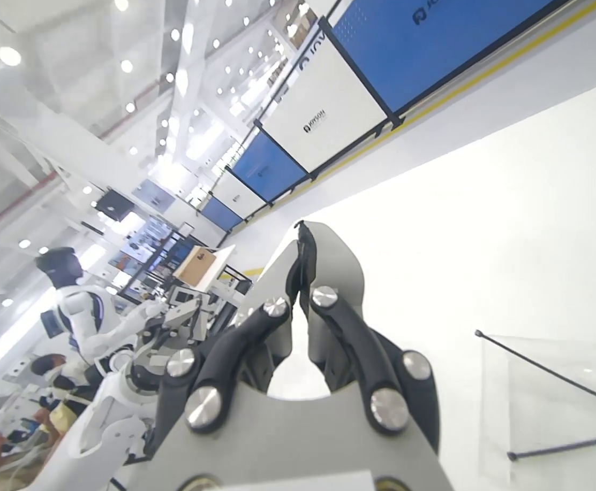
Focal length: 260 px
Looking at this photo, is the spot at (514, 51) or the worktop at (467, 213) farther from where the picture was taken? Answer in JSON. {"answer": "spot at (514, 51)"}
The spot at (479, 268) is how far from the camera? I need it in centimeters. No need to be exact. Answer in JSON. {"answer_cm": 27}
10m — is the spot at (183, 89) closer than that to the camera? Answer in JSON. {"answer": true}
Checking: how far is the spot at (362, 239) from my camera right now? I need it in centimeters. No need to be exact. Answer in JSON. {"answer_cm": 49}
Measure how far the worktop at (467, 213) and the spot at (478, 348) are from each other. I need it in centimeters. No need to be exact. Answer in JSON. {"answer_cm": 19}
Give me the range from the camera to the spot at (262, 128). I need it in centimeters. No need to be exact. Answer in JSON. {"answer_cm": 311}
